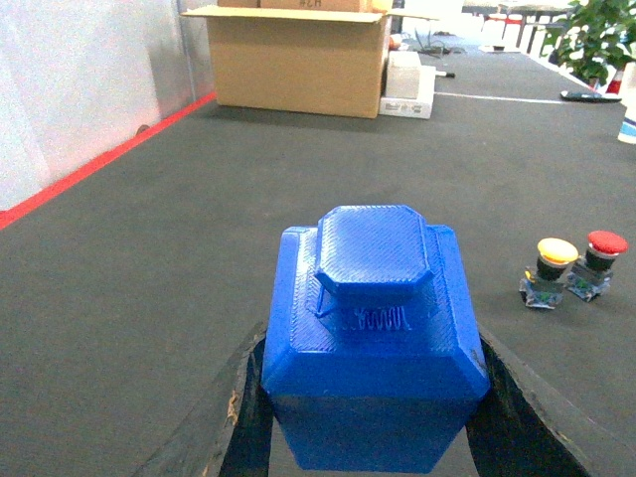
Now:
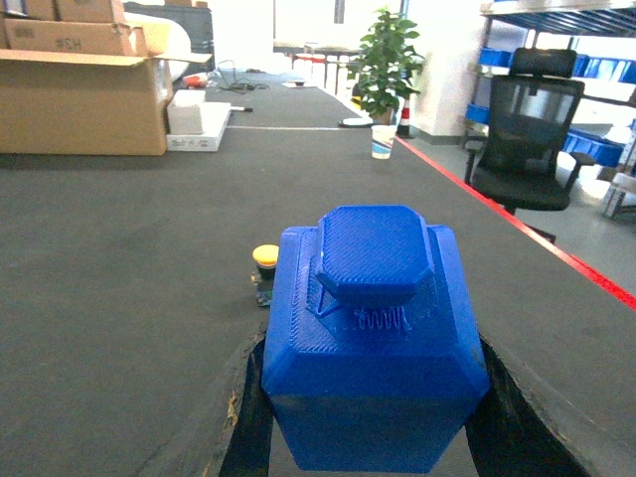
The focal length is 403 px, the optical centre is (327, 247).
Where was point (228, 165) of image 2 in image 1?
[445, 135]
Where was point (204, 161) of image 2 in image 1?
[418, 128]
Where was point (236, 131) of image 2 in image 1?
[443, 98]
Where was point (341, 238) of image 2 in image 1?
moved
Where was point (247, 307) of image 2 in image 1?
[512, 305]
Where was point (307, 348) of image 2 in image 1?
moved
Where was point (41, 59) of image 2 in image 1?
[290, 16]
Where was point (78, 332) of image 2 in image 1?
hidden
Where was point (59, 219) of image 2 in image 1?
[295, 174]
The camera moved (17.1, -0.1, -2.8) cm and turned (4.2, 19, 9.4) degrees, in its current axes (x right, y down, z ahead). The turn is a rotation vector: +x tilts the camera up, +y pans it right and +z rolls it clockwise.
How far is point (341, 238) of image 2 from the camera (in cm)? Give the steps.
Same point in image 1: it moved, so can't triangulate
Estimated depth ≈ 7.7 cm
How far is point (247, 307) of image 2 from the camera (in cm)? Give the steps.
Same point in image 1: (512, 305)
Lens distortion: small
With the camera's turn undone = (512, 305) rotated by (-4.2, -19, -9.4) degrees = (377, 311)
Parallax in x = 377 - 247 = 130 px
Pixels from centre = 377 - 327 = 50 px
Depth = (focal length * move right - pixels from centre * move ahead) / parallax = (403 * 17.1 - 50 * (-2.8)) / 130 = (6891.3 - (-140)) / 130 = 7031.3 / 130 = 54.1 cm
